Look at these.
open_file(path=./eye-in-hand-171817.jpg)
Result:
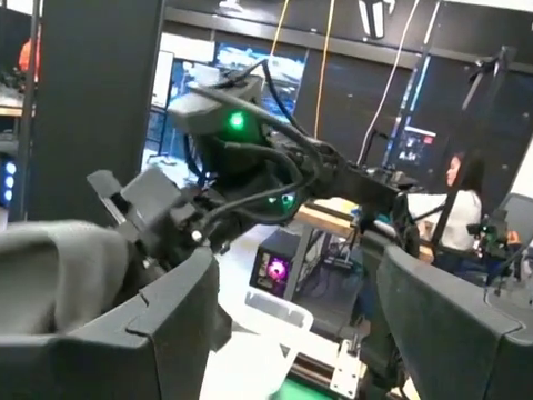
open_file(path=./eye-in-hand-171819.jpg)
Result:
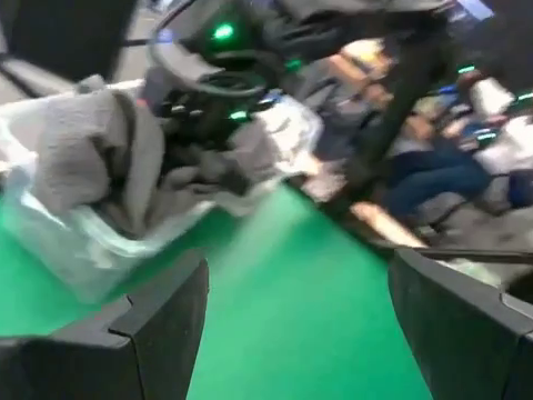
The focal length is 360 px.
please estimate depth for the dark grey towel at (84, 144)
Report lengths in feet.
1.1
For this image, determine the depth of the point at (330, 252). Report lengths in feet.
2.4
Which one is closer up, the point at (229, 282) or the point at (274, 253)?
point at (229, 282)
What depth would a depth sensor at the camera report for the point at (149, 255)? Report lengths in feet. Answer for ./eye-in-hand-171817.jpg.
0.9
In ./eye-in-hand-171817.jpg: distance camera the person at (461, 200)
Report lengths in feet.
6.5
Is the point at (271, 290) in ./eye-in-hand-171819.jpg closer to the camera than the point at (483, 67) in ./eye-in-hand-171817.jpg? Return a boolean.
true
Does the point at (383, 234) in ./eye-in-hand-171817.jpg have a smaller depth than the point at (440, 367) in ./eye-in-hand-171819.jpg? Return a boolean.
false
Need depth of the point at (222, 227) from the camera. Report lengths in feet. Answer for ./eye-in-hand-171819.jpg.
2.1
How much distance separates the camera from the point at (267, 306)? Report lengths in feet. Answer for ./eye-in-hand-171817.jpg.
2.4
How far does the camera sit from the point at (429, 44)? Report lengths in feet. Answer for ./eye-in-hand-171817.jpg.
12.5
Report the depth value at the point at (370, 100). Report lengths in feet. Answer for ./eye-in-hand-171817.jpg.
13.0
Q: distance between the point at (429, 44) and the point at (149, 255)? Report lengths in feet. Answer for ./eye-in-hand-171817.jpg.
14.2
